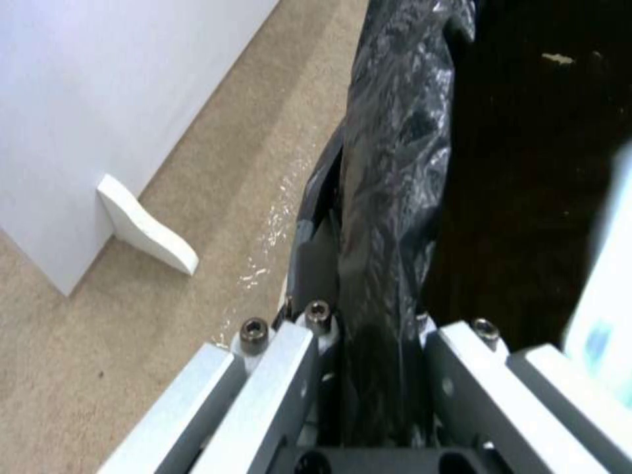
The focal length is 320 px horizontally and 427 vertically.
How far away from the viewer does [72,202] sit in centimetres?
42.7

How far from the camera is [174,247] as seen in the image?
1.665ft

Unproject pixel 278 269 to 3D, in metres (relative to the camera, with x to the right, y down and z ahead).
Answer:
(-0.064, 0.043, 0.568)

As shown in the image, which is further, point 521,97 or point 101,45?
point 101,45

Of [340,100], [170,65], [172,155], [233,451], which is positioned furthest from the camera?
[340,100]

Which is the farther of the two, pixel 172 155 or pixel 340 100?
pixel 340 100

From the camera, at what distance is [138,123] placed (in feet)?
1.638

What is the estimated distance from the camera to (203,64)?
0.622 meters

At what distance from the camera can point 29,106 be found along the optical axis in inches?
13.41

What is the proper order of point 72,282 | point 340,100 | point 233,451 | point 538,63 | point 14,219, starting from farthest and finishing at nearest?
point 340,100, point 72,282, point 14,219, point 538,63, point 233,451

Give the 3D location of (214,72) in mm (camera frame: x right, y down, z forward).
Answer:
(-210, -258, 669)

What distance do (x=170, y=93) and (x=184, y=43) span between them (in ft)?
0.227

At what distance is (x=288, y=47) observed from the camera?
81.4 centimetres

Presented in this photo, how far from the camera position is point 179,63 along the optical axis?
55.4cm

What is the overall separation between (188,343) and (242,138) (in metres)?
0.331

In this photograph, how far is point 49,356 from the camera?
1.493ft

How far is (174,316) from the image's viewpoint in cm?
50.6

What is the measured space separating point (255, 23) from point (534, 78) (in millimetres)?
715

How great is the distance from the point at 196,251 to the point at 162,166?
0.512 feet

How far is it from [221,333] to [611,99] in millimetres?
487

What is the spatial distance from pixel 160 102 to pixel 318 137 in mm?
319

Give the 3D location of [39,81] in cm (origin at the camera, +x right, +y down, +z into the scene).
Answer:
(-29.6, -12.5, 34.2)

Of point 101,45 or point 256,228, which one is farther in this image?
point 256,228
